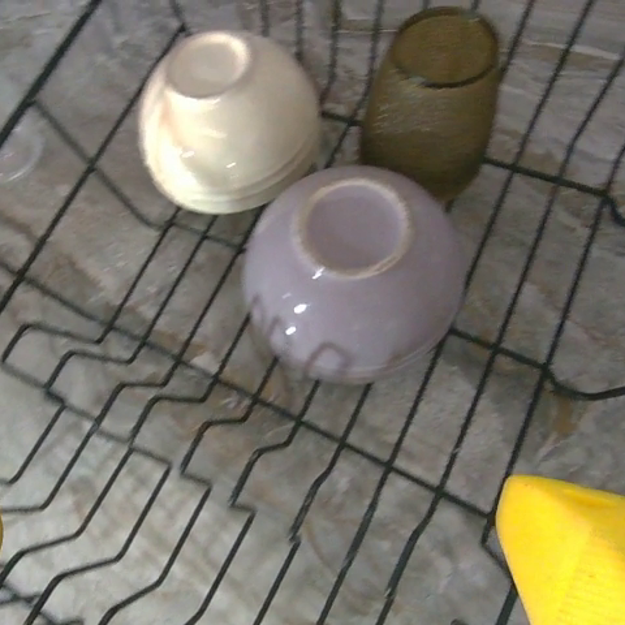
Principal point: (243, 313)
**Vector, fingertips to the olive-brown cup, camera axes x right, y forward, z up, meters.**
[0.084, 0.136, 0.136]

